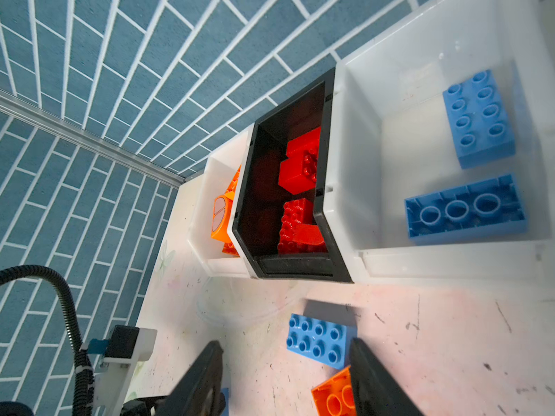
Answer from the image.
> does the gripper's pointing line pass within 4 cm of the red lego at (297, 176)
yes
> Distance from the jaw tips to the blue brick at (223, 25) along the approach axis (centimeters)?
29.4 cm
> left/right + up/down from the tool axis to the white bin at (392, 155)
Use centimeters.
11.2 cm to the right, then 3.4 cm up
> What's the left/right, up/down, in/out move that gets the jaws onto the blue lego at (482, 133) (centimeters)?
14.7 cm to the right, then 6.2 cm up, then 11.6 cm forward
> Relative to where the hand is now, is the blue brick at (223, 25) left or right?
left
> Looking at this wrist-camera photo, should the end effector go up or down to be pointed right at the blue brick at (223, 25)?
up
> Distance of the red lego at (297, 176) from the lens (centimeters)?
28.4 cm
